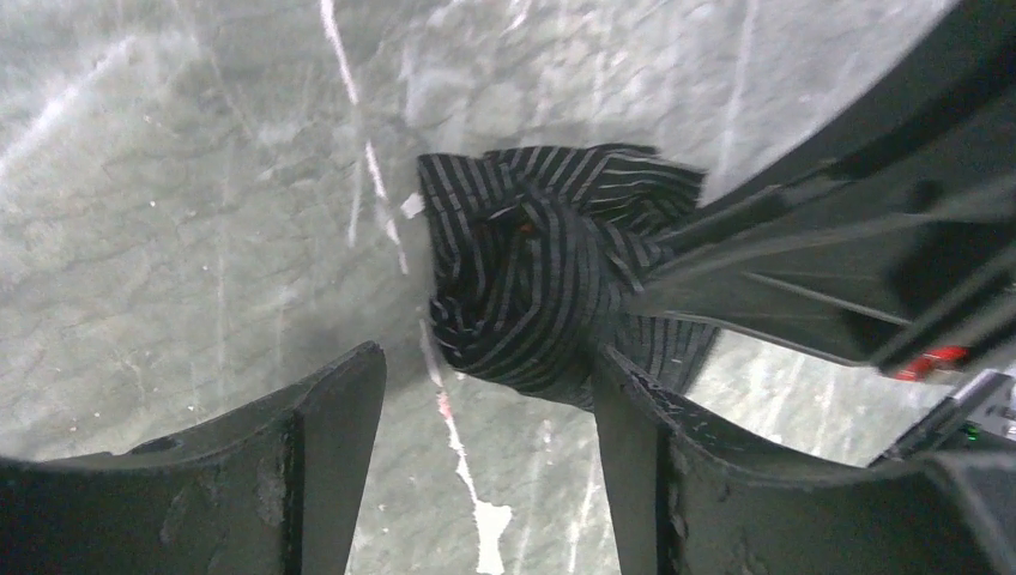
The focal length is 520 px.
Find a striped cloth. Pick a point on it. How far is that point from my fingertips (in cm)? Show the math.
Where the fingertips would meet: pixel (485, 351), depth ≈ 14.9 cm
Striped cloth: pixel (548, 215), depth ≈ 16.0 cm
Forward = object depth − fingertip depth = 16.0 − 14.9 = 1.1 cm
Right of the fingertips ≈ 1.9 cm
Down from the fingertips ≈ -4.1 cm
Distance = √(forward² + right² + down²) = √(1.1² + 1.9² + (-4.1)²) = 4.7 cm
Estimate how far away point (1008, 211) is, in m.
0.116
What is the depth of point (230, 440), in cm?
7.8
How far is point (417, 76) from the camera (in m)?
0.155
